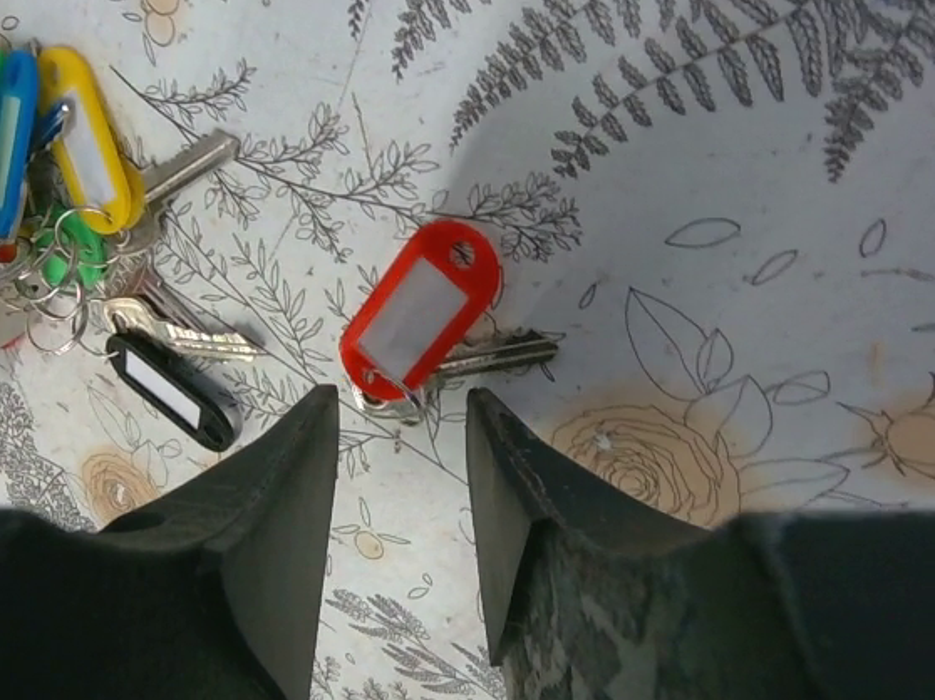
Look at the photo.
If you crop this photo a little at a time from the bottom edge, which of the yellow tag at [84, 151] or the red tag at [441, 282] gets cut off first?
the red tag
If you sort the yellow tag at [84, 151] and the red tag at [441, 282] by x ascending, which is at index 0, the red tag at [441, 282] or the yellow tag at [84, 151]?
the yellow tag
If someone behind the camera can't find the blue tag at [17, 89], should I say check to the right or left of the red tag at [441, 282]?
left
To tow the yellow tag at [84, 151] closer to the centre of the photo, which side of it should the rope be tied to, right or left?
right
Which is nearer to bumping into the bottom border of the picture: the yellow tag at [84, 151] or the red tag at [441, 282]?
the red tag
